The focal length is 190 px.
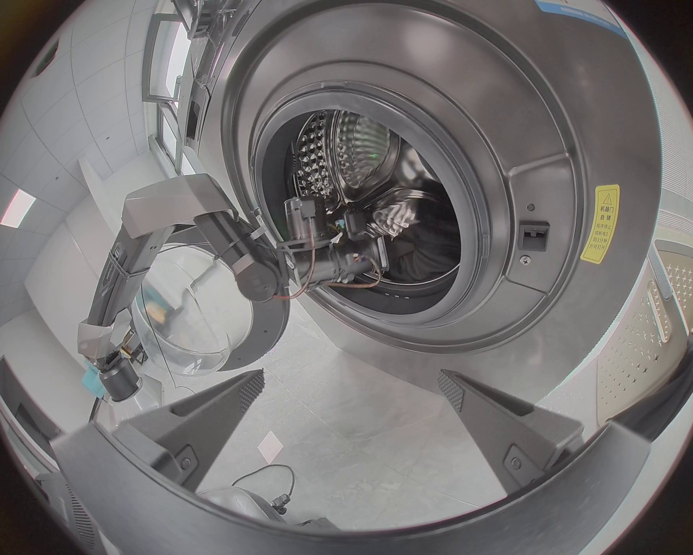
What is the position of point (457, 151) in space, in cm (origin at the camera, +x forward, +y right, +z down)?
(9.4, 6.9, -7.9)

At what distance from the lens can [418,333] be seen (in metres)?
0.27

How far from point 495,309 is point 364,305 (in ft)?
0.69

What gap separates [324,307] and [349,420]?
0.35m

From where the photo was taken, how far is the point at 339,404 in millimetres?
507

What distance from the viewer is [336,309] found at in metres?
0.41

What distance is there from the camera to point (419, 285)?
0.30 meters

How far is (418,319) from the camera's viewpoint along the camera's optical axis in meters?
0.25

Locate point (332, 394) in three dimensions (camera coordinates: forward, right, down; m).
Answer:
(0.544, -0.048, 0.380)

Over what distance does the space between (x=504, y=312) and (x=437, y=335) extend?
0.368 feet

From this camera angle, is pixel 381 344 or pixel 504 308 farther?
pixel 381 344

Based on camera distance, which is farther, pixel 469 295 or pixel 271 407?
pixel 271 407

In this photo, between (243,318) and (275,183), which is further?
(243,318)

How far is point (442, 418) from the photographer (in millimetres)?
363

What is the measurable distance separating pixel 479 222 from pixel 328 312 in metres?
0.36

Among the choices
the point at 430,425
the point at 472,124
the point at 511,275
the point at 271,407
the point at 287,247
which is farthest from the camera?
the point at 271,407

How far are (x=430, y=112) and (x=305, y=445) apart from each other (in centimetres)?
71.8

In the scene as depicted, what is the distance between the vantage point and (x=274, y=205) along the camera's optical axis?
288 millimetres

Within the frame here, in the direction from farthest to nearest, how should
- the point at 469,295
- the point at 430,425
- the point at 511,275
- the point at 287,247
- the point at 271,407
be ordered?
the point at 271,407
the point at 430,425
the point at 287,247
the point at 469,295
the point at 511,275

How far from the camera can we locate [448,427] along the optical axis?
1.117 feet

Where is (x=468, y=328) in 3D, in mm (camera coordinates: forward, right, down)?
(197, 146, 63)

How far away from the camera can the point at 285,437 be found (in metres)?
0.47

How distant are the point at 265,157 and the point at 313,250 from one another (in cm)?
13.5
